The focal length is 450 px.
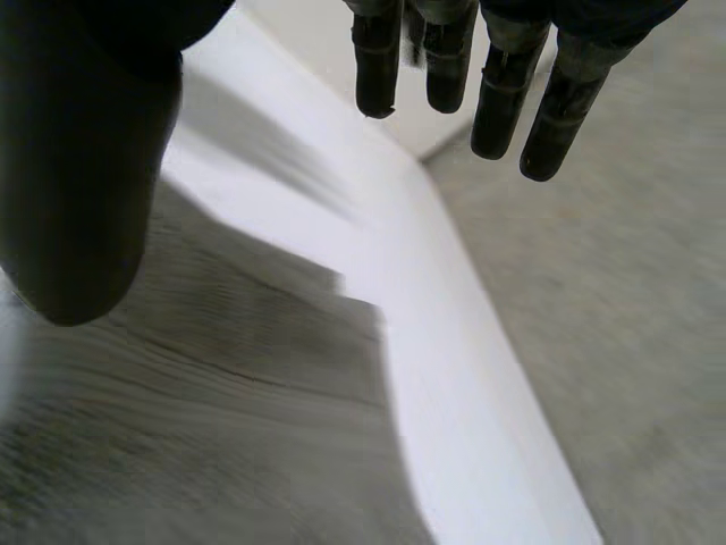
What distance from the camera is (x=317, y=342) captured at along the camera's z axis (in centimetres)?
30.5

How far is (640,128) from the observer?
645mm

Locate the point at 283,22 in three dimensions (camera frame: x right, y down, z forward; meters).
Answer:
(-0.102, -0.331, 0.597)

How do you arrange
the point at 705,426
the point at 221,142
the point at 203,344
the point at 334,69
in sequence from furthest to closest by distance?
the point at 334,69, the point at 705,426, the point at 221,142, the point at 203,344

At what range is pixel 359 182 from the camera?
1.792 feet

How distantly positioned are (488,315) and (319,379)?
1.437ft

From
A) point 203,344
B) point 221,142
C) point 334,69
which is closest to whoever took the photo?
point 203,344

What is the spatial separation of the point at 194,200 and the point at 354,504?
0.206 m

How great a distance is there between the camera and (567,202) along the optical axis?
2.236ft

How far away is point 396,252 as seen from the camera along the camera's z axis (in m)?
0.515

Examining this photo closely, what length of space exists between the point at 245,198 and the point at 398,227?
0.272m

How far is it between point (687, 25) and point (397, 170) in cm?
46.9

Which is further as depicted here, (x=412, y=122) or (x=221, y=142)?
(x=412, y=122)

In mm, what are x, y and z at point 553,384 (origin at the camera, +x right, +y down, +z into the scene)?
(268, 159, 615)

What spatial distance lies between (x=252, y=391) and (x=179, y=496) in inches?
2.64

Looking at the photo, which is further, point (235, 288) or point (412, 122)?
point (412, 122)

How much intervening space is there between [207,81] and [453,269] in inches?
16.43

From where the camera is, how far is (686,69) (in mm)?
628

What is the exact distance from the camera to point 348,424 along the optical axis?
28.7 cm

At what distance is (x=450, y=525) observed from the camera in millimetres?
318

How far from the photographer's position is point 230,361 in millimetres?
235

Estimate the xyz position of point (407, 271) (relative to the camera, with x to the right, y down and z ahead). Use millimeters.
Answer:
(55, 4, 507)

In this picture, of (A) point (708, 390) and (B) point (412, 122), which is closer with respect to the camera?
(A) point (708, 390)
